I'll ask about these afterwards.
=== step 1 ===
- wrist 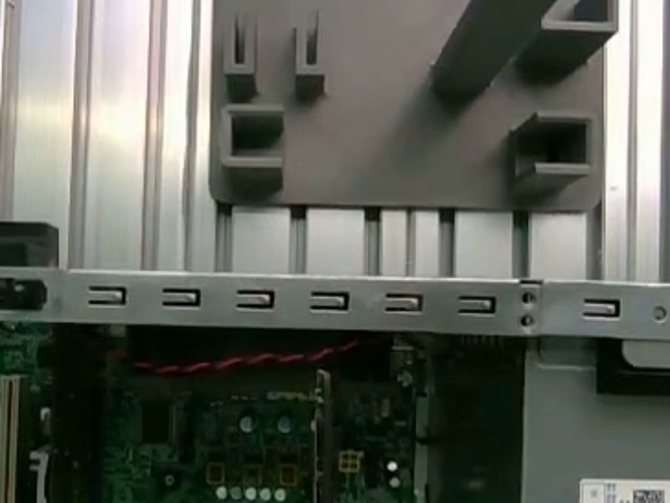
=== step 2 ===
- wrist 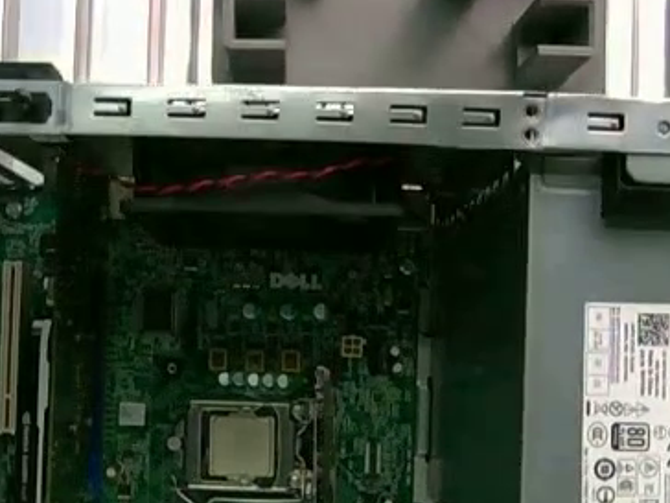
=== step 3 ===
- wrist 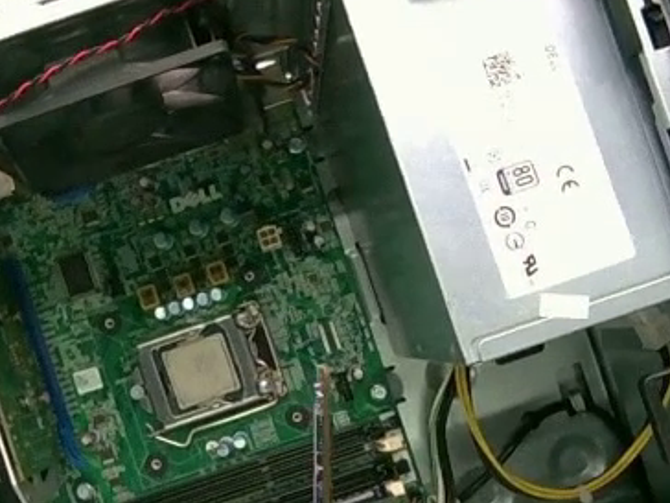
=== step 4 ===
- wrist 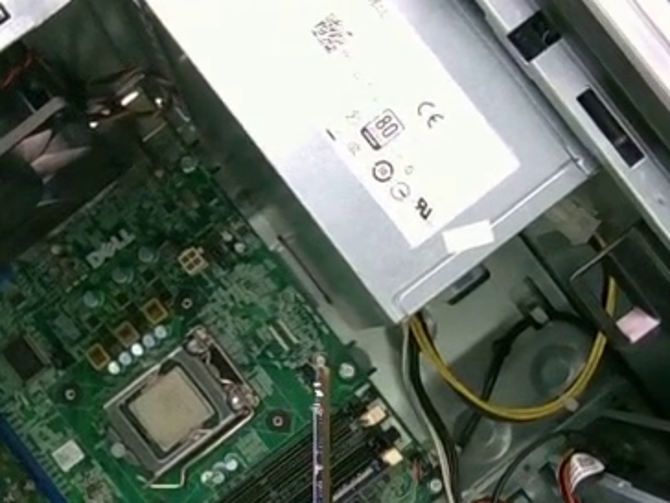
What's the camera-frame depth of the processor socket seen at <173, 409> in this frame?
352 millimetres
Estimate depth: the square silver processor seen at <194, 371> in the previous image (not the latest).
355 millimetres
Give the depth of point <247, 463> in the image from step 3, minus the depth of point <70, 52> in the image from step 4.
101 millimetres
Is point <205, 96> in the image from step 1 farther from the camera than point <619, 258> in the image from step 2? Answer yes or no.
yes
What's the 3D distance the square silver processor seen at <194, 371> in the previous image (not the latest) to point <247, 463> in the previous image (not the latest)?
53 millimetres
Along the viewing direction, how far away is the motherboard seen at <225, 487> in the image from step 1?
350 millimetres
